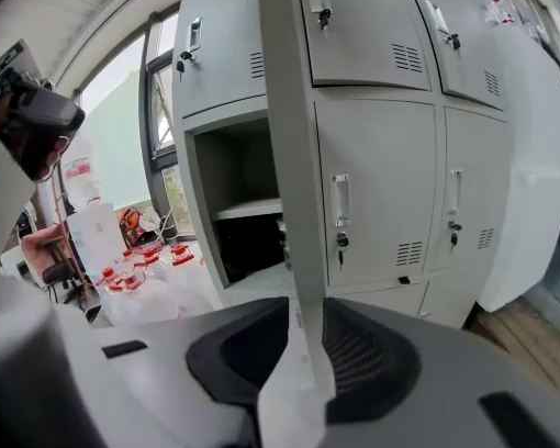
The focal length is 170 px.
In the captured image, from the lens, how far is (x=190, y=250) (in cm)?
89.7

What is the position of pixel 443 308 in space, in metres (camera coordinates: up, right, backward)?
(-0.303, 0.548, -0.375)

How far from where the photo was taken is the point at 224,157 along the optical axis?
0.519 metres

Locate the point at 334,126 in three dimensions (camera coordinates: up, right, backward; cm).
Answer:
(18.9, 10.1, -28.0)

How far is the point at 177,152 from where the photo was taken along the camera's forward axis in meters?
0.352

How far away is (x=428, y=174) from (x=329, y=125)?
0.245m

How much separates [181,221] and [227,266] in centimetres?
115.6

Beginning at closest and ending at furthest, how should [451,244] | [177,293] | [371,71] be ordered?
[371,71] < [451,244] < [177,293]

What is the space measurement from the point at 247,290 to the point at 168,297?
0.452m

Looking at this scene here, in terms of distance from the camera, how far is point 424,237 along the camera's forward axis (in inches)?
12.45

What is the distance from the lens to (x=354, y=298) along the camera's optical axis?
1.333ft

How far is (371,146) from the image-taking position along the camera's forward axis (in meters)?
0.278

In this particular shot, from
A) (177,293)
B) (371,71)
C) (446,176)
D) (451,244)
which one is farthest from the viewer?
(177,293)

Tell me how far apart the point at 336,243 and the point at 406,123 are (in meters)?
0.304

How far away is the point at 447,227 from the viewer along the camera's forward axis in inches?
11.65

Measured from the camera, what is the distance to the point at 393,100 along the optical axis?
9.29 inches

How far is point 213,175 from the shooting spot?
1.496ft

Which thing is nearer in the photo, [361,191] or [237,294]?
[361,191]

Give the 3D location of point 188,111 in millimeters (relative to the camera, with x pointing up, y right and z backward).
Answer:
(249, -215, -314)

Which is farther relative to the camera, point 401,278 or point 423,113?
point 401,278

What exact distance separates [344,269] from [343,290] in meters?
0.070

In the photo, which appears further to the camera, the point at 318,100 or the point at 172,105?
the point at 172,105

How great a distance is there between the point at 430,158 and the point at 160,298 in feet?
3.358
